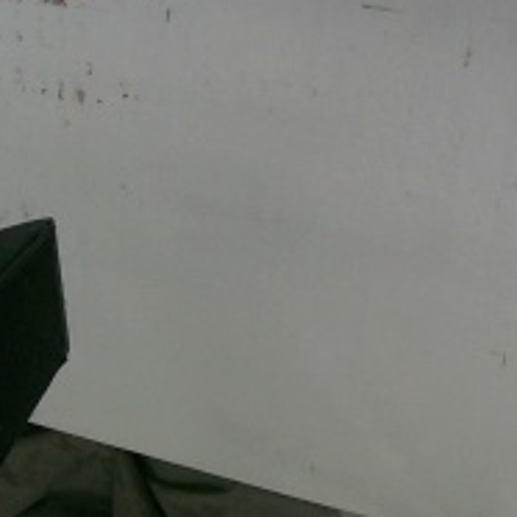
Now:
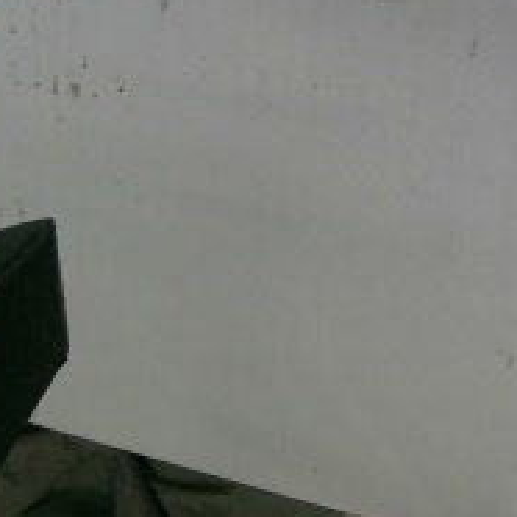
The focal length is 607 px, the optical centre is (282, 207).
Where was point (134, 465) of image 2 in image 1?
[132, 466]
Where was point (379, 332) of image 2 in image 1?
[376, 333]
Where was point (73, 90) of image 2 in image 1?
[78, 96]
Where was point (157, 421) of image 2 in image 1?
[157, 421]
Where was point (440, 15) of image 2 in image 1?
[436, 25]
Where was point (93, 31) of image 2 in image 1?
[98, 39]
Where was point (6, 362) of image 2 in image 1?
on the gripper
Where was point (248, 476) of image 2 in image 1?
[247, 475]
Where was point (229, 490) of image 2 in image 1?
[226, 491]
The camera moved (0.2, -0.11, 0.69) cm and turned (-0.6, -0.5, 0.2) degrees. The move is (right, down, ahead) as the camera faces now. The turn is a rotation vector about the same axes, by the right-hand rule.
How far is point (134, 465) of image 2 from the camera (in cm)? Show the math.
In image 1: (132, 466)
Lens distortion: small
With the camera's turn undone = (132, 466) rotated by (0.6, 0.5, -0.2) degrees = (139, 458)
Parallax in y = 458 − 465 = -7 px, too small to triangulate
Depth by eye ≈ 45.3 cm
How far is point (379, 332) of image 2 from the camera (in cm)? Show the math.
In image 1: (376, 333)
Lens distortion: small
With the camera's turn undone = (376, 333) rotated by (0.6, 0.5, -0.2) degrees = (382, 326)
Parallax in y = 326 − 332 = -6 px, too small to triangulate
Depth by eye ≈ 26.5 cm
